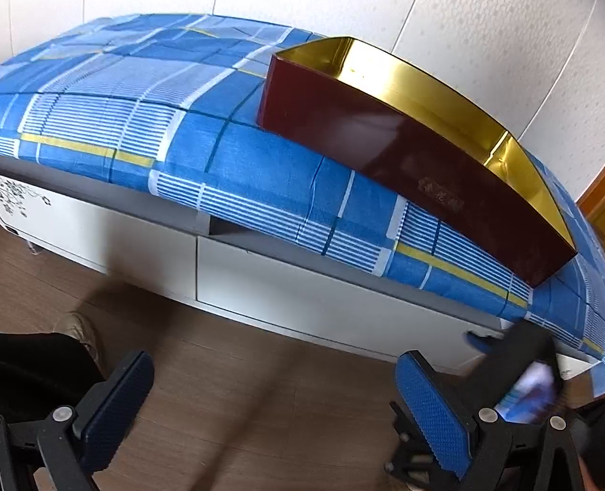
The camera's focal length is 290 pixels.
From where the camera is, is point (279, 217) the more distant one compared to point (192, 415)? Return a boolean.
False
please estimate depth for point (126, 169)
Reply in plain English.
That's 0.186 m.
nearer the camera? point (272, 415) or point (418, 190)
Reply in plain English.
Point (418, 190) sits closer.
If I'm looking through this camera, how far away is point (224, 199)? Reply in plain English.
About 0.193 m from the camera.
